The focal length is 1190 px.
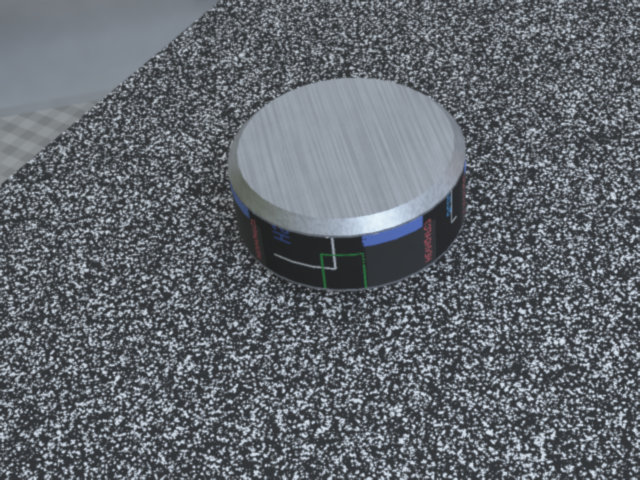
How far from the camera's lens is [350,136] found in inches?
16.71

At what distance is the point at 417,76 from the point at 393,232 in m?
0.13

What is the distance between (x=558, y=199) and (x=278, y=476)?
0.507 ft

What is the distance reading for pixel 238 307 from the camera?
1.372 ft

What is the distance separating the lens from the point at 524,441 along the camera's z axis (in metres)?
0.37

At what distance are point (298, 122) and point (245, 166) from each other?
0.095 ft

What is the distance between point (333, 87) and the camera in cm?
44.6

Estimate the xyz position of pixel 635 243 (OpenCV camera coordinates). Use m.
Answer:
(0.112, 0.001, 0.423)

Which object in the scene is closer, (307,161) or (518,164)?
(307,161)

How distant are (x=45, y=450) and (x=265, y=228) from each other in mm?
103

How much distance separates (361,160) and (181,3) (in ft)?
4.74

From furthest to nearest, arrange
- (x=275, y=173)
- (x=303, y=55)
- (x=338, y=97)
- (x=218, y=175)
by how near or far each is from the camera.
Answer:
1. (x=303, y=55)
2. (x=218, y=175)
3. (x=338, y=97)
4. (x=275, y=173)

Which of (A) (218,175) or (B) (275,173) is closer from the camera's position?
(B) (275,173)

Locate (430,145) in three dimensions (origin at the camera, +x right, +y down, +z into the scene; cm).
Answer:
(3.9, -3.3, 41.7)

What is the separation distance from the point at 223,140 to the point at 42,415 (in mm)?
145

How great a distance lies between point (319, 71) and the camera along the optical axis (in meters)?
0.51

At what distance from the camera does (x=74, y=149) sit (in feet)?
1.60

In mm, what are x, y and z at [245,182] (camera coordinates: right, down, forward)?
(-26, -20, 412)

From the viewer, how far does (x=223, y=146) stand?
0.48 meters

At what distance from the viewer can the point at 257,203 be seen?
1.333 feet

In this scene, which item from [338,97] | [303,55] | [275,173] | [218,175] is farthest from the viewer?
[303,55]

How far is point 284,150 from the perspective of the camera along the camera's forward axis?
422 mm

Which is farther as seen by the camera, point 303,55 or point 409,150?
point 303,55
